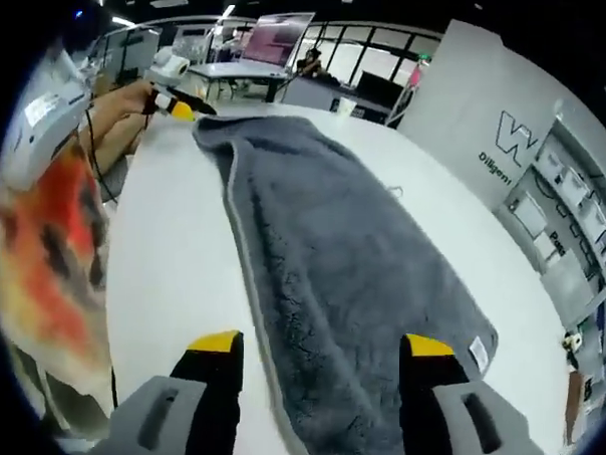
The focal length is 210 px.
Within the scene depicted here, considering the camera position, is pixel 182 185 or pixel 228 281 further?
pixel 182 185

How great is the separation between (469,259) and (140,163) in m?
0.658

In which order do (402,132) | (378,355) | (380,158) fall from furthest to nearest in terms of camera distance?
(402,132), (380,158), (378,355)

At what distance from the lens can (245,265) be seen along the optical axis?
0.208 metres

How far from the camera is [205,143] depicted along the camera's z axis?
0.355 metres

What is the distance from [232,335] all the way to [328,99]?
96.38 inches

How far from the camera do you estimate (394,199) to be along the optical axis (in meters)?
0.395

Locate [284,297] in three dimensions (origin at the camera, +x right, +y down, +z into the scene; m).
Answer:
(-0.018, 0.066, 0.191)

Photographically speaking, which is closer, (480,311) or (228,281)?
(228,281)

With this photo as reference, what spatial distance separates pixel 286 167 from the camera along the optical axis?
1.176ft

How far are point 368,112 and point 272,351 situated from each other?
283.6cm

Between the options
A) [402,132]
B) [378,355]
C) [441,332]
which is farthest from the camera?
[402,132]

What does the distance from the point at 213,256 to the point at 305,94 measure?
8.768ft

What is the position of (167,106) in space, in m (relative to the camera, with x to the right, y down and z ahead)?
(-0.236, -0.210, 0.265)

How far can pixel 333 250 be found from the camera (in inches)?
9.77

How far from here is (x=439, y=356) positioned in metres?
0.068

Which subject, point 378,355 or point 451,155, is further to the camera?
point 451,155

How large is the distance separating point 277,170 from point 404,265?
248 millimetres

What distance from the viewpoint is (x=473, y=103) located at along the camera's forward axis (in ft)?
5.237

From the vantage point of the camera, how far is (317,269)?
0.735 ft

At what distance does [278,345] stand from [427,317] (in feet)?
0.596

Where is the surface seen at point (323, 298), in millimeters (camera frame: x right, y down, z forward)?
(20, 70, 201)

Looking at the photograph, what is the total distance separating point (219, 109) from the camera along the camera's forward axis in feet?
1.751
